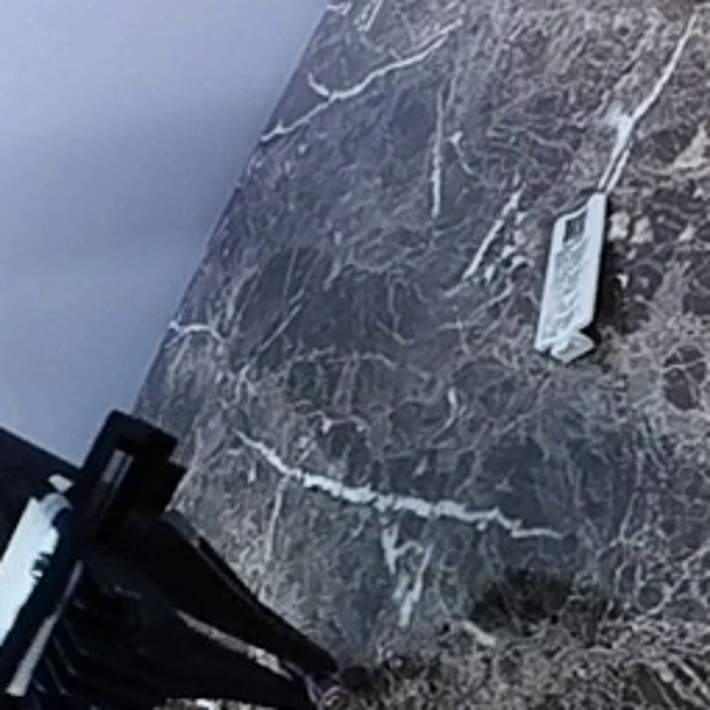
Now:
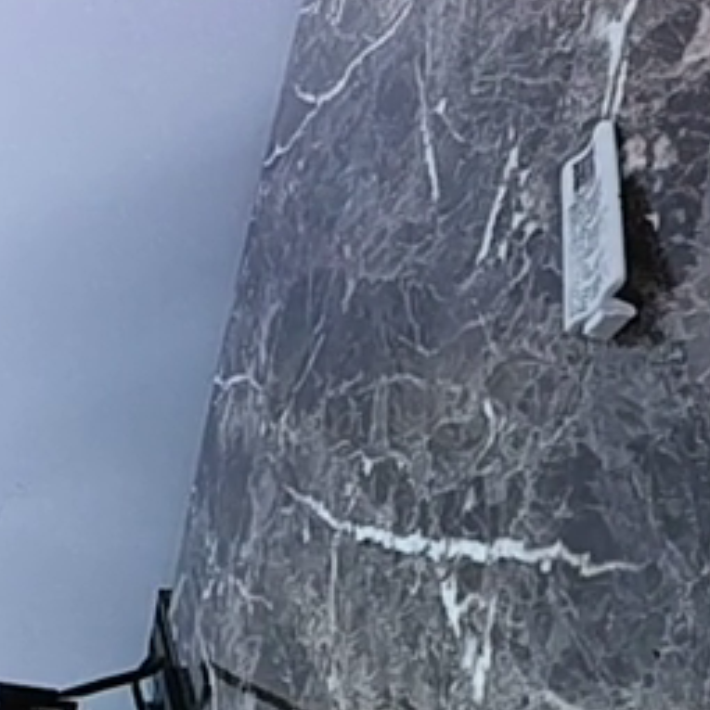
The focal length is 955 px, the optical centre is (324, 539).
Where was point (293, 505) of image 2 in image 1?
[242, 448]
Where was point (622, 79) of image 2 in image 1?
[621, 164]
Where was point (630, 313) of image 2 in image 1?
[589, 346]
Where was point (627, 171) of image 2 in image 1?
[610, 237]
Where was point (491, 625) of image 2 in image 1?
[425, 567]
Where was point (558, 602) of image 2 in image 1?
[487, 555]
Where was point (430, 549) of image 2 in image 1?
[377, 501]
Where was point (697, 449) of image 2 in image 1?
[622, 455]
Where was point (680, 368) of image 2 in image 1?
[621, 395]
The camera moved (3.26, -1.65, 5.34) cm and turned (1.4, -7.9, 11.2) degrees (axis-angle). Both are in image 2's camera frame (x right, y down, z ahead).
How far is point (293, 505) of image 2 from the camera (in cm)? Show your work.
In image 1: (242, 448)
Lens distortion: small
Corrected for the turn = (242, 448) rotated by (-1.4, 7.9, -11.2) degrees = (359, 476)
Disparity in x = 359 - 293 = 66 px
Pixels from centre = 359 - 324 = 35 px
Depth = (focal length * move right - pixels from centre * move ahead) / disparity = (955 * 3.26 - 35 * 5.34) / 66 = (3113.3 - 186.9) / 66 = 2926.4 / 66 = 44.3 cm
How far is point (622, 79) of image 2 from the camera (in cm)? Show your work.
In image 1: (621, 164)
Lens distortion: too large to triangulate
Depth by eye: about 21.4 cm
